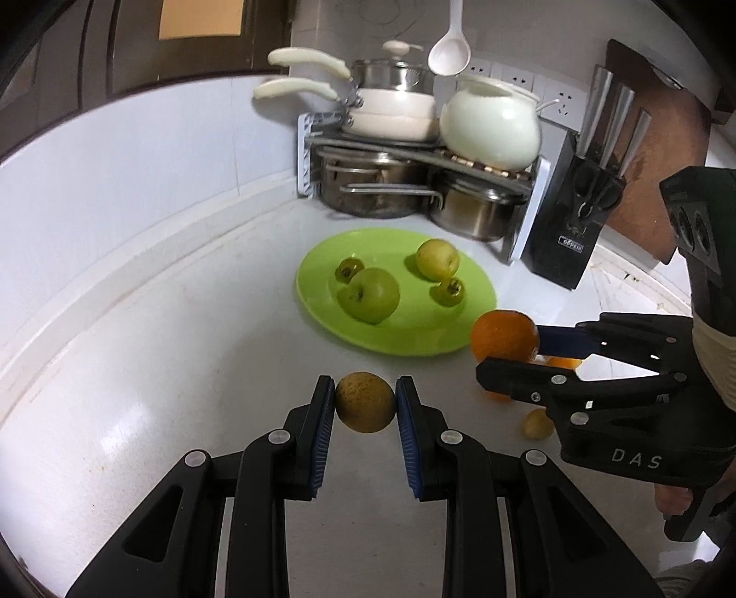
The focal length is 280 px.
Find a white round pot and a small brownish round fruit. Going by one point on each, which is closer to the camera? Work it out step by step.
White round pot: pixel (489, 123), depth ≈ 27.5 cm
Small brownish round fruit: pixel (364, 397), depth ≈ 10.9 cm
Comparison: 10.9 < 27.5
Closer to the camera: small brownish round fruit
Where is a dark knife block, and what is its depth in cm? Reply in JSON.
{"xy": [581, 196], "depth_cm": 27.3}
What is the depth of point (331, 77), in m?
0.350
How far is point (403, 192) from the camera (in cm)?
38.8
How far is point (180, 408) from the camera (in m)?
0.186
